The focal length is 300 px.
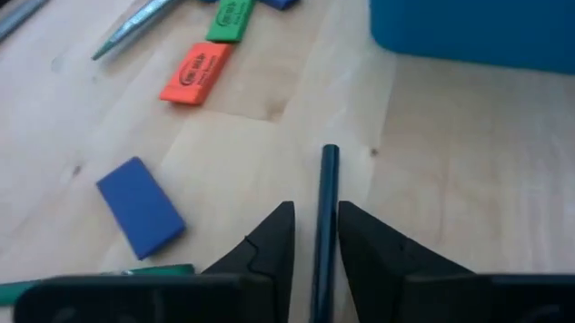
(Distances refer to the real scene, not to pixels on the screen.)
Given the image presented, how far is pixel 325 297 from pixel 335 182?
0.044 metres

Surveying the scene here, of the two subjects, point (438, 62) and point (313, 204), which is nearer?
point (313, 204)

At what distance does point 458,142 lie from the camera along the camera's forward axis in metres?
0.128

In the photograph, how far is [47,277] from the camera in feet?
0.392

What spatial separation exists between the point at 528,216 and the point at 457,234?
28mm

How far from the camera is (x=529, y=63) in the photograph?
0.136 metres

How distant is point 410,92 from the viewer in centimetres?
14.6

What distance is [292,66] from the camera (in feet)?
0.543

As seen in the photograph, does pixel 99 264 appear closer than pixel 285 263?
No

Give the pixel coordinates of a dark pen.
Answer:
(325, 212)

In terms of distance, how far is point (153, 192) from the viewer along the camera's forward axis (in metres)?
0.128

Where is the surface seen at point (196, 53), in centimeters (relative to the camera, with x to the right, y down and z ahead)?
(-5.3, -6.3, 17.2)

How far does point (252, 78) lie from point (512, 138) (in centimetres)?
12.9

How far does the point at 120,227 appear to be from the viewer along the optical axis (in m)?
0.122

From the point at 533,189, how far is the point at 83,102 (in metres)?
0.229

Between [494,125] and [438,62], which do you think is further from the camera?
[438,62]

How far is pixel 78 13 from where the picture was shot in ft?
0.731

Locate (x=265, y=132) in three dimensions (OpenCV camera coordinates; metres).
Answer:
(-0.011, -0.014, 0.144)
